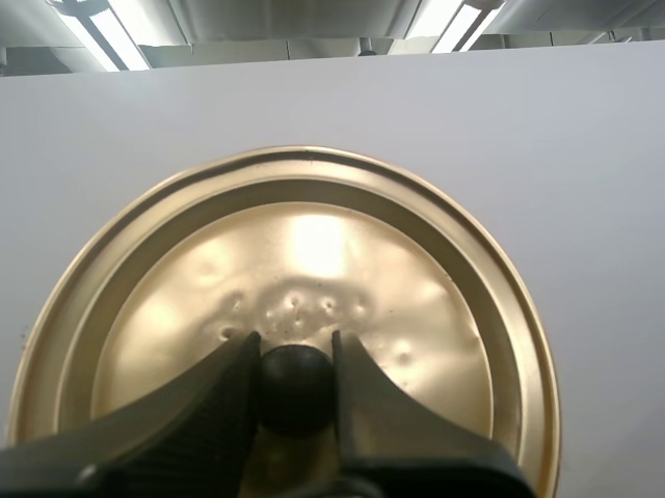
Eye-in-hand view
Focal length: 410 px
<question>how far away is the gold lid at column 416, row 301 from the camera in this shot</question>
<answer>Roughly 15.2 centimetres.</answer>
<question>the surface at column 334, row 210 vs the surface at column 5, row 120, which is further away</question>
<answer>The surface at column 5, row 120.</answer>
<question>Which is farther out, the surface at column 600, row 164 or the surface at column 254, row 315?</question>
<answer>The surface at column 600, row 164.</answer>
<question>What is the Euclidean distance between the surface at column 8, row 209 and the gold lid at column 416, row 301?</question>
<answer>Roughly 38.8 centimetres.</answer>
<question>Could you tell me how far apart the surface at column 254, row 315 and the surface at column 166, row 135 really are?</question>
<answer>Roughly 29.6 centimetres.</answer>
